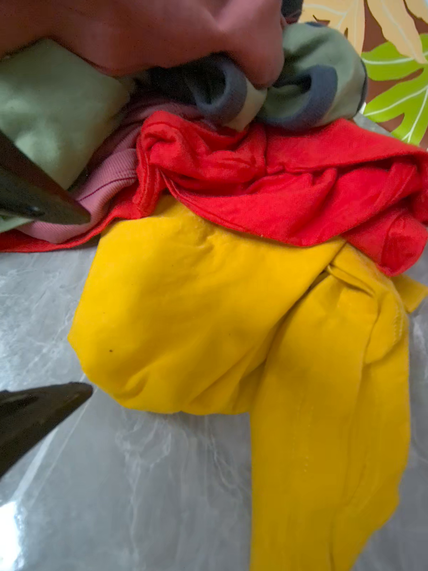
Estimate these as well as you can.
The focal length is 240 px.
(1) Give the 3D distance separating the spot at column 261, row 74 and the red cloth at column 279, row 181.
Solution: 6.7 centimetres
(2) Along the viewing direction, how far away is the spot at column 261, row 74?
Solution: 17.0 centimetres
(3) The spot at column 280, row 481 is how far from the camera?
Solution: 10.7 centimetres
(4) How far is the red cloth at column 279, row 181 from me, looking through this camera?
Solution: 18.3 centimetres
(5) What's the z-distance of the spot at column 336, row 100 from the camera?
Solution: 17.5 centimetres
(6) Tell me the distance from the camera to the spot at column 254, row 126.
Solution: 20.1 centimetres
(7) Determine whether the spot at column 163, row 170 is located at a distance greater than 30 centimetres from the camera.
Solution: No
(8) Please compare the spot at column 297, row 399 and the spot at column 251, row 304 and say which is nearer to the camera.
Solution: The spot at column 297, row 399
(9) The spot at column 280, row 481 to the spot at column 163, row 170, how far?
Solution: 18.8 centimetres
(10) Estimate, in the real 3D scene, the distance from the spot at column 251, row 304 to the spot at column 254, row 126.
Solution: 14.9 centimetres
